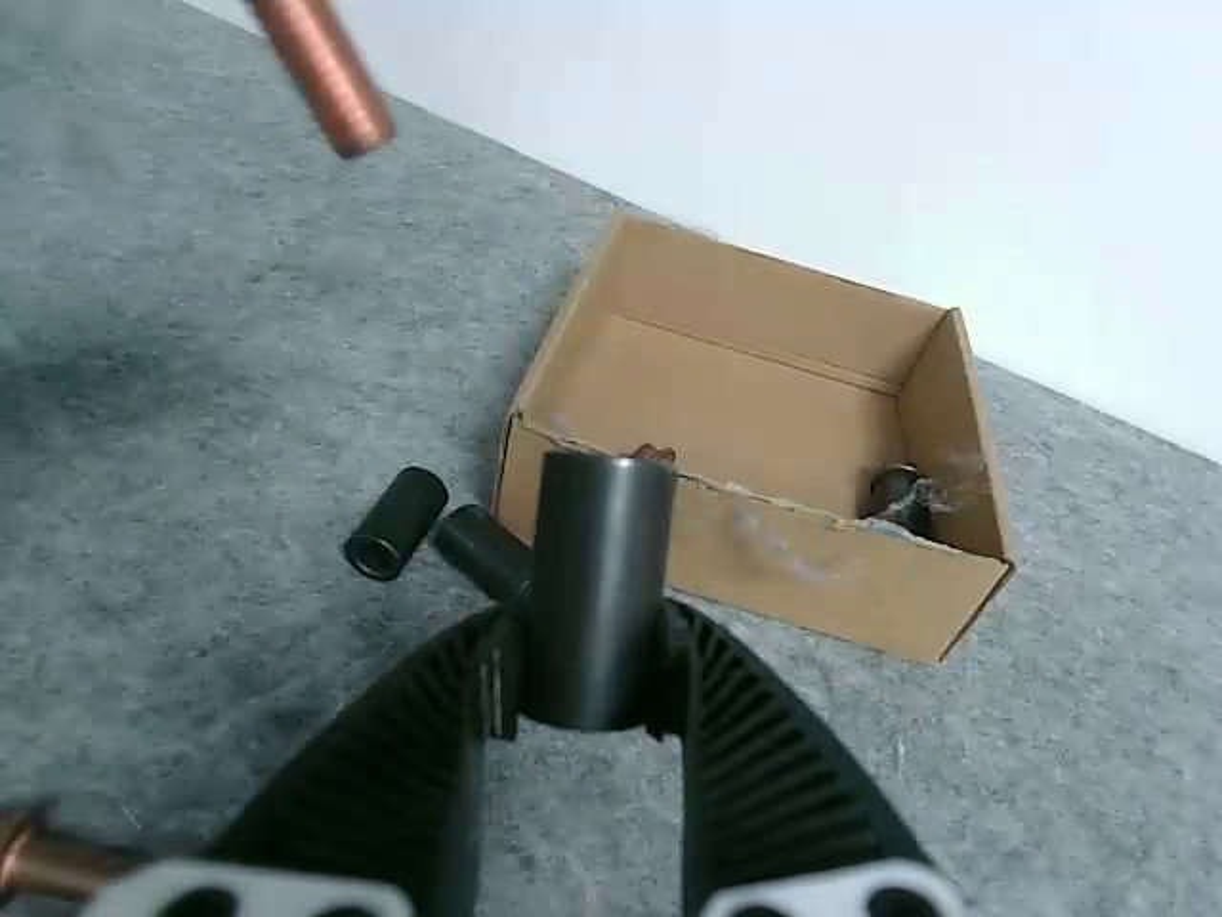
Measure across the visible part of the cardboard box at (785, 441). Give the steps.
True size ≈ 15.0 cm
Edges: (530, 366), (1003, 505)
Size in pixels = sqrt((1003 - 530)^2 + (505 - 366)^2) = 493 px
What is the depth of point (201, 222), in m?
0.376
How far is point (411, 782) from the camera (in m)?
0.088
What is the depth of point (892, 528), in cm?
24.3
